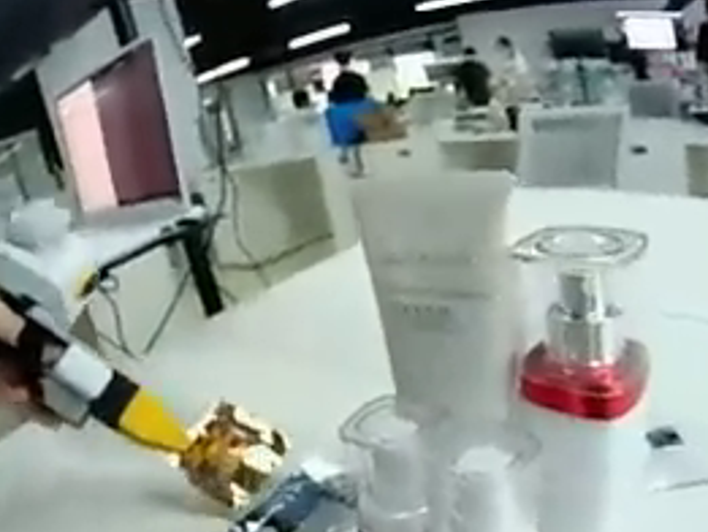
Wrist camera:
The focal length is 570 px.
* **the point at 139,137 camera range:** 28 in.
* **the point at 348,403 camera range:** 17 in.
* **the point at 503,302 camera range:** 7 in.
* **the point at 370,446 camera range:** 6 in.
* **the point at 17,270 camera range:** 13 in.
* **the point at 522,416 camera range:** 7 in.
